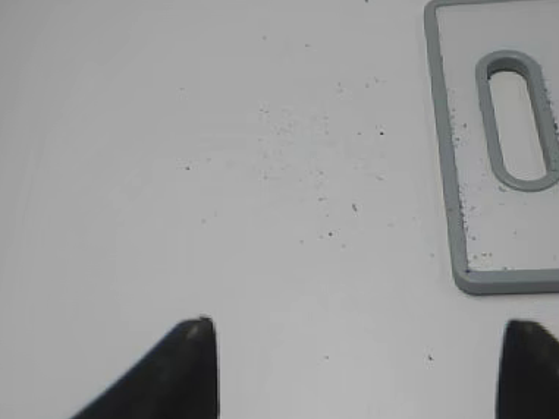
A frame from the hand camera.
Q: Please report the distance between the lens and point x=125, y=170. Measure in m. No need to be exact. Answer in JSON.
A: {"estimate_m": 0.45}
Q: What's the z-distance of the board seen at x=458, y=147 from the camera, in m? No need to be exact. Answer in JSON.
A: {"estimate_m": 0.42}
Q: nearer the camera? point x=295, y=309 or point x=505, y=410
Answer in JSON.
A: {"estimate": "point x=505, y=410"}
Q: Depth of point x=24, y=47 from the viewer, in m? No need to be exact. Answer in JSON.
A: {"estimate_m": 0.53}
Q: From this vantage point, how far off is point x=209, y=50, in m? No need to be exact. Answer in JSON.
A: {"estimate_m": 0.50}
